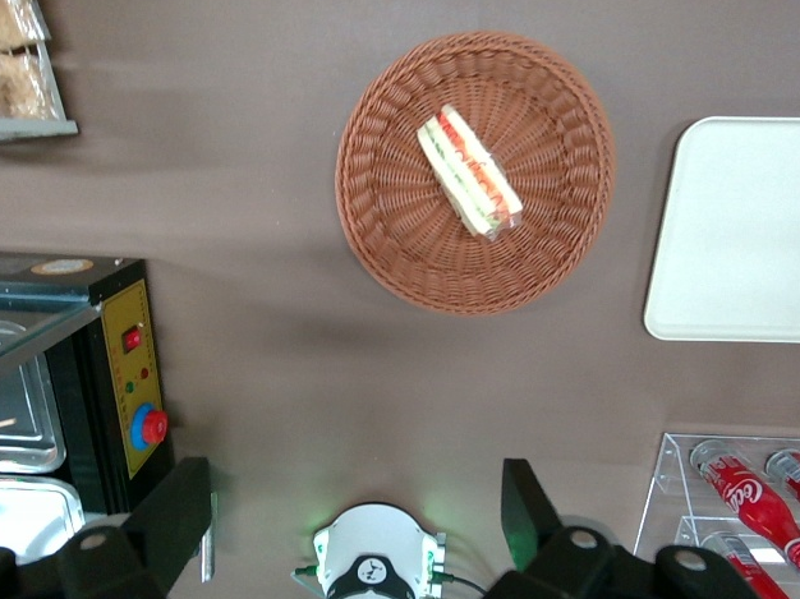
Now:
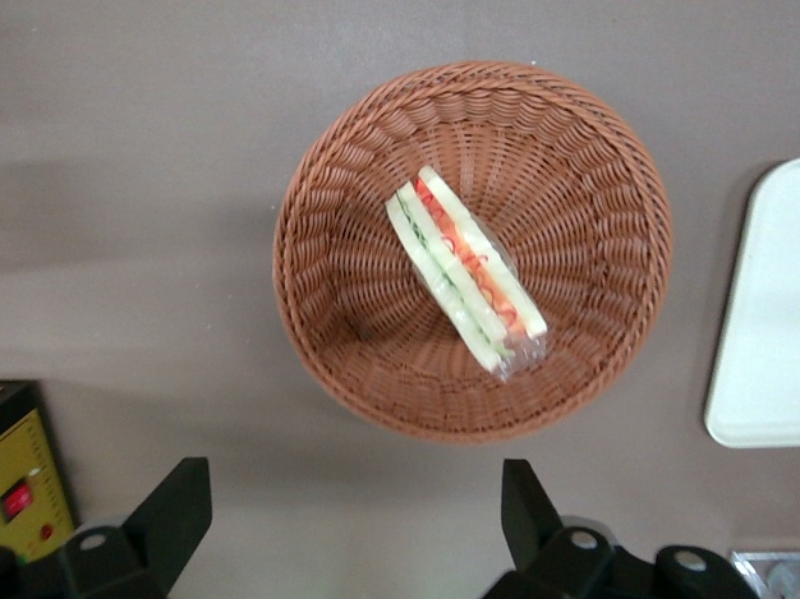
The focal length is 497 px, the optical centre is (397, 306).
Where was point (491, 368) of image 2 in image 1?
[483, 232]
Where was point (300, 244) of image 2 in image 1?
[355, 156]
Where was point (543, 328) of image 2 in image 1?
[519, 208]
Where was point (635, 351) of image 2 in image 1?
[588, 249]
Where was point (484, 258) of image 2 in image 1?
[483, 164]
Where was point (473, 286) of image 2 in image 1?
[475, 181]
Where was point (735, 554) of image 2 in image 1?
[667, 435]
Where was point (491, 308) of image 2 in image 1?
[486, 195]
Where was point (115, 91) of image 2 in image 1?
[231, 42]
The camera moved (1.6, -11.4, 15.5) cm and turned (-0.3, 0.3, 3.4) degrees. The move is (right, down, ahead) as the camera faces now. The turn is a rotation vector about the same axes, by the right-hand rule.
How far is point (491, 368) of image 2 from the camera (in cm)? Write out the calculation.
In image 1: (483, 232)
Lens distortion: small
Without the rotation = (483, 232) rotated by (0.3, -0.3, -3.4) degrees = (476, 225)
Shift in y = 225 - 368 = -143 px
Pixels from centre = 225 - 306 = -81 px
Depth = (focal length × move down - pixels from centre × move ahead) / shift = (497 × (-11.4) - (-81) × 15.5) / (-143) = (-5665.8 - (-1255.5)) / (-143) = -4410.3 / (-143) = 30.8 cm
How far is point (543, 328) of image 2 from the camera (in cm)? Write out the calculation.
In image 1: (519, 208)
Lens distortion: small
Without the rotation = (519, 208) rotated by (0.3, -0.3, -3.4) degrees = (510, 198)
Shift in y = 198 - 328 = -130 px
Pixels from centre = 198 - 306 = -108 px
Depth = (focal length × move down - pixels from centre × move ahead) / shift = (497 × (-11.4) - (-108) × 15.5) / (-130) = (-5665.8 - (-1674)) / (-130) = -3991.8 / (-130) = 30.7 cm
